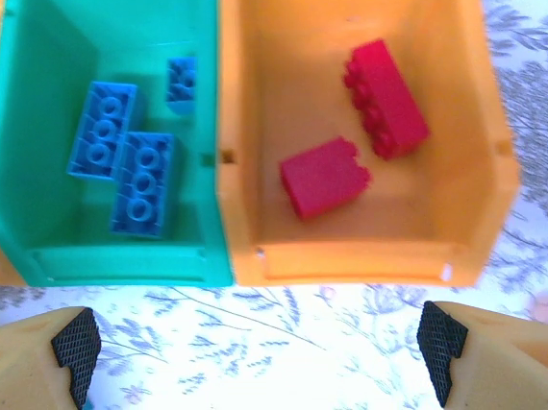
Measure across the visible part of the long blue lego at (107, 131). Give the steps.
Real size ≈ 6.4 cm
Opposite edges: (96, 178), (120, 83)
Size in pixels = √((120 - 96)² + (178 - 83)²) = 98 px
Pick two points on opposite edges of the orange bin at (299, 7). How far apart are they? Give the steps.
Real size ≈ 11.9 cm
Opposite edges: (219, 117), (504, 117)
Size in pixels = 504 - 219 = 285 px
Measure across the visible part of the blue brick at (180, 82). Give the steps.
Real size ≈ 3.6 cm
Opposite edges: (180, 114), (181, 58)
Size in pixels = √((181 - 180)² + (114 - 58)²) = 56 px
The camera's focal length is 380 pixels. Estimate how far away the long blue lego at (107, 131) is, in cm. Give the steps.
Distance = focal length × real size / size in pixels = 380 × 6.4 / 98 = 24.8 cm
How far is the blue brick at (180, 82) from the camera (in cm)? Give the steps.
Distance = focal length × real size / size in pixels = 380 × 3.6 / 56 = 24.4 cm
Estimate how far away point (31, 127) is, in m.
0.206
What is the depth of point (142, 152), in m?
0.230
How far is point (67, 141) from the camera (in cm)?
23.8
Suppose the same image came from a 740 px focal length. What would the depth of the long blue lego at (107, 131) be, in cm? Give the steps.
Distance = focal length × real size / size in pixels = 740 × 6.4 / 98 = 48.3 cm
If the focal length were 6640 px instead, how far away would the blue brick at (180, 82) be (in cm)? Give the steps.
Distance = focal length × real size / size in pixels = 6640 × 3.6 / 56 = 426.9 cm
